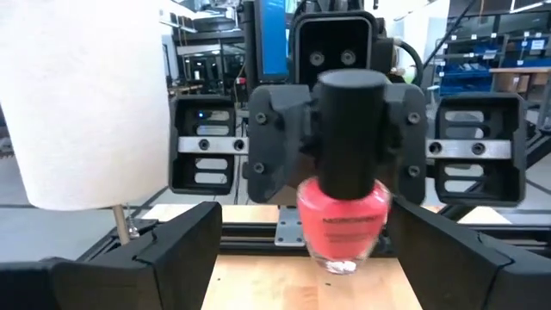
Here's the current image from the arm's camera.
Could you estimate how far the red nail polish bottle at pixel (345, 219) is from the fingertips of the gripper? That's about 3.1 centimeters.
